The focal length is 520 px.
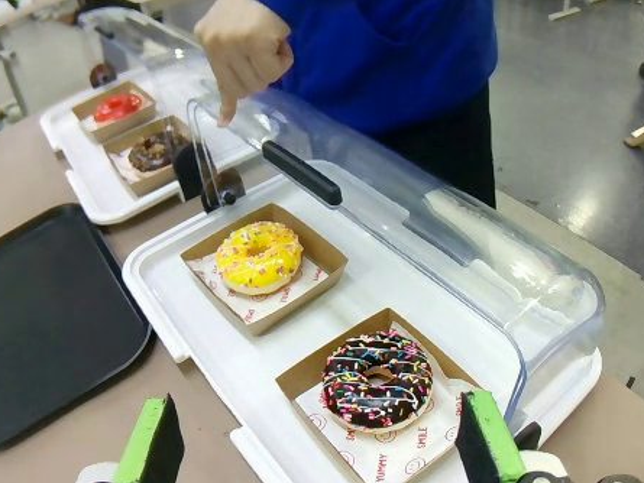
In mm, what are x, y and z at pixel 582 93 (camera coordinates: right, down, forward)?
(1391, -802, 2489)

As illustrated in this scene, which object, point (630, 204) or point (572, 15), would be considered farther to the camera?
point (572, 15)

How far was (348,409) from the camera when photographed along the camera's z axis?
41.0 cm

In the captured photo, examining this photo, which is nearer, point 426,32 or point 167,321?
point 167,321

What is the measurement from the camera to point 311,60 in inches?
27.89

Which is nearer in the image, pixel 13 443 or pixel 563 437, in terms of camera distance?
pixel 563 437

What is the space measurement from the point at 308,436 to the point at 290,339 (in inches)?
4.31

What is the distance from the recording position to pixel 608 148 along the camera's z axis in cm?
209.9

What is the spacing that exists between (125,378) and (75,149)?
0.501m

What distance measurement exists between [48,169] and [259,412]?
61.2 cm

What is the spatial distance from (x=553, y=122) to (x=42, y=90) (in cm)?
294.9

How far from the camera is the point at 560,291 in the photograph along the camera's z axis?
0.313 metres

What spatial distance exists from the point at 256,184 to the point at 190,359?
0.930 ft

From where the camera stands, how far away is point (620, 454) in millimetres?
382

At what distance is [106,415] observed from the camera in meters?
0.464

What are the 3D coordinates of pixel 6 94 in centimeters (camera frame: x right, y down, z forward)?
(-232.3, -106.4, 324.6)

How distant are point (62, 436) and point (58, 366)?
0.090m

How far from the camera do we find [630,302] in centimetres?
150.4

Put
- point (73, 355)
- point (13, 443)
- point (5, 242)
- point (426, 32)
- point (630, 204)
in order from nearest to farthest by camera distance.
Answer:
point (13, 443) → point (73, 355) → point (426, 32) → point (5, 242) → point (630, 204)

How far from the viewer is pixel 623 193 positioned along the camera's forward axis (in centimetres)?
187.5

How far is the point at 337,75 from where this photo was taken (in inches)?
27.38

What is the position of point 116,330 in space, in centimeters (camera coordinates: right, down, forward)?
(-22.8, 9.8, 54.3)

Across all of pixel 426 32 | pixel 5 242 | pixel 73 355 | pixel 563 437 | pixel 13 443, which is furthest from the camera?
pixel 5 242
